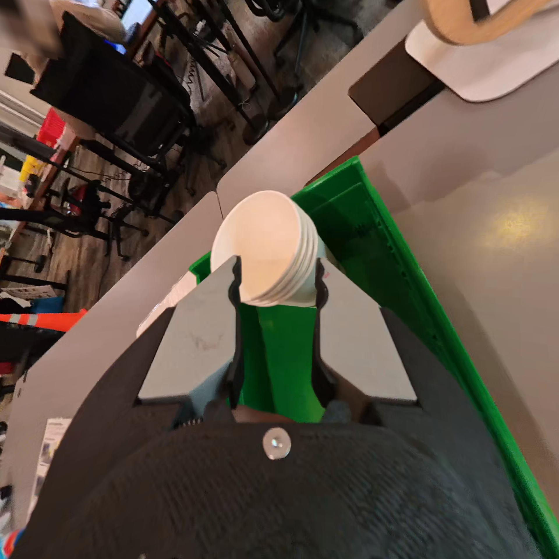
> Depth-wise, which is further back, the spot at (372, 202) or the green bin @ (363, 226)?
the green bin @ (363, 226)
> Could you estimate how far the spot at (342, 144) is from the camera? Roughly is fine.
~32 cm
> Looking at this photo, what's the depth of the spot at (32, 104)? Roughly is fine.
~435 cm
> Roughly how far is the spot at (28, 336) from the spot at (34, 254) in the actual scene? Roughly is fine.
~481 cm
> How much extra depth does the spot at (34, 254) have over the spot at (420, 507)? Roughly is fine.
~468 cm
